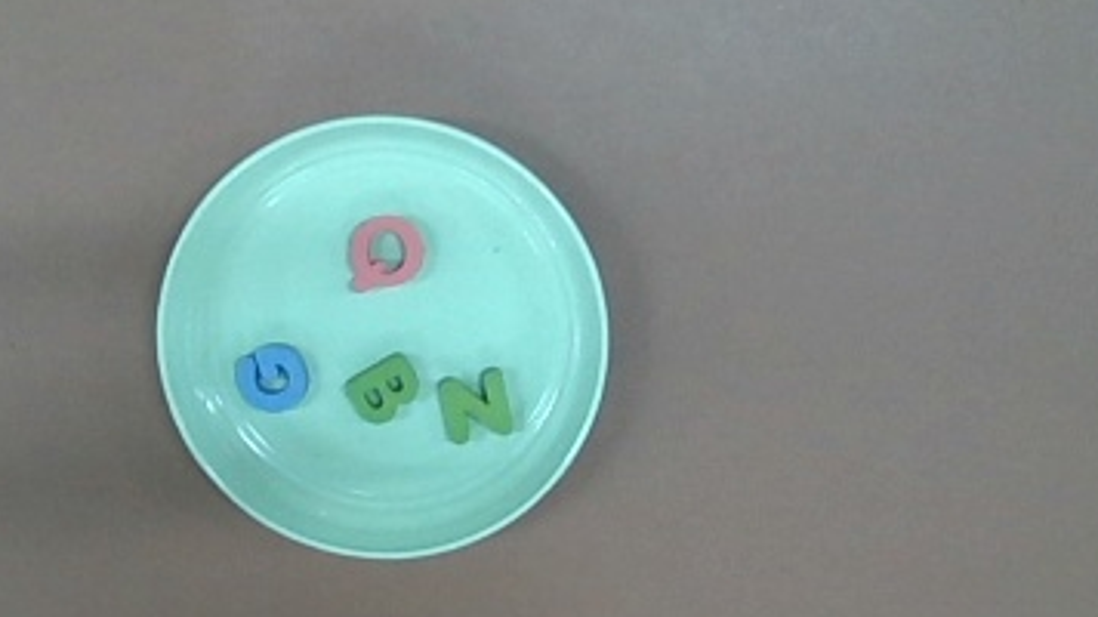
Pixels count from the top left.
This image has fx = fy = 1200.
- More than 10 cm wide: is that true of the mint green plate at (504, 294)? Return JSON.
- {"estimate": true}
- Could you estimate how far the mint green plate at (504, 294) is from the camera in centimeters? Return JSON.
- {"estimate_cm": 53.9}
